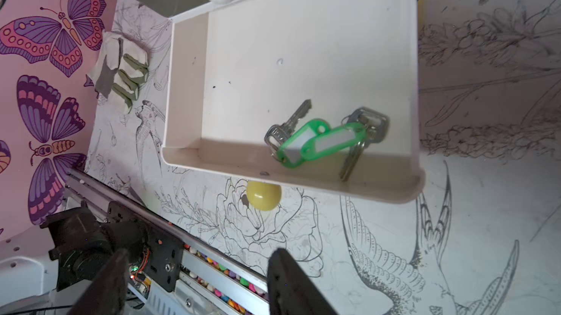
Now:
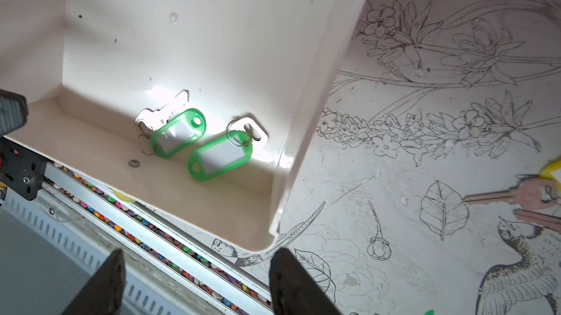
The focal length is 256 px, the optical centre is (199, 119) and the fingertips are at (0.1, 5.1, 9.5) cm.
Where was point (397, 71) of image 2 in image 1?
[523, 66]
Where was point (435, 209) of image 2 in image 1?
out of view
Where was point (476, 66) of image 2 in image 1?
out of view
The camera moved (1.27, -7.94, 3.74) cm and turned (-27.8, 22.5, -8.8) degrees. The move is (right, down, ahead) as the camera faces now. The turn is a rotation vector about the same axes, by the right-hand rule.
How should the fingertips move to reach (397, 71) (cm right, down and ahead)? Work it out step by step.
Same point in image 1: (523, 66)
Lens distortion: small
Corrected for the turn = (523, 66) rotated by (27.8, -22.5, 8.8) degrees = (381, -5)
Parallax in y = -5 - 71 = -76 px
Pixels from centre = -5 - 119 = -124 px
Depth = (focal length * move down - pixels from centre * move ahead) / parallax = (256 * (-7.94) - (-124) * 3.74) / (-76) = (-2032.64 - (-463.76)) / (-76) = -1568.88 / (-76) = 20.6 cm
Right of the camera ≈ 15.9 cm
Down from the camera ≈ -3.7 cm
Offset = (right, down, depth) - fingertips = (15.9, -3.7, 20.6) - (0.1, 5.1, 9.5) = (15.8, -8.8, 11.1) cm
If I closed now, would that point be between the fingertips? no
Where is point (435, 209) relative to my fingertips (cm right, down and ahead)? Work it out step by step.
Same point in image 1: out of view, so can't triangulate
Estimated depth ≈ 21.7 cm
Right of the camera ≈ 20.1 cm
Down from the camera ≈ 7.1 cm
Offset = (right, down, depth) - fingertips = (20.1, 7.1, 21.7) - (0.1, 5.1, 9.5) = (20.0, 2.0, 12.2) cm
If I closed now, would that point be between the fingertips? no
